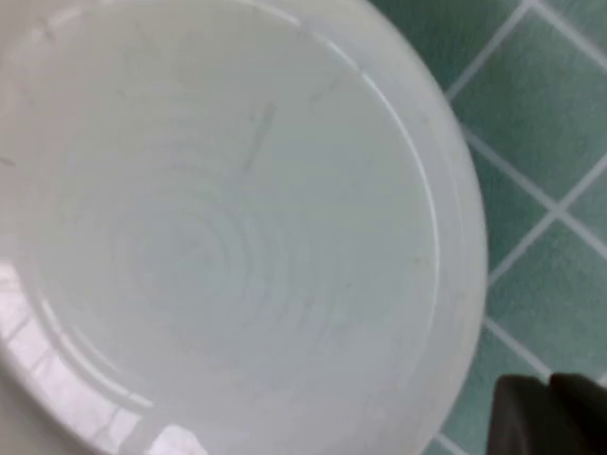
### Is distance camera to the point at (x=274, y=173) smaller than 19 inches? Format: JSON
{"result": true}

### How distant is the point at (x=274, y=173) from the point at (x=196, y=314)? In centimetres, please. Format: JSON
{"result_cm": 5.6}

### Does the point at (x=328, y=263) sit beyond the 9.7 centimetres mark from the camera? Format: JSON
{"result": true}

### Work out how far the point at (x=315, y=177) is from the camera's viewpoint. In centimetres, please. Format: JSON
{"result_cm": 21.1}

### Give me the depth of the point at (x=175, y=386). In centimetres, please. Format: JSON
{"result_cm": 22.6}

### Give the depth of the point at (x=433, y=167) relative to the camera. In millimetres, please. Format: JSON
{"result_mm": 205}

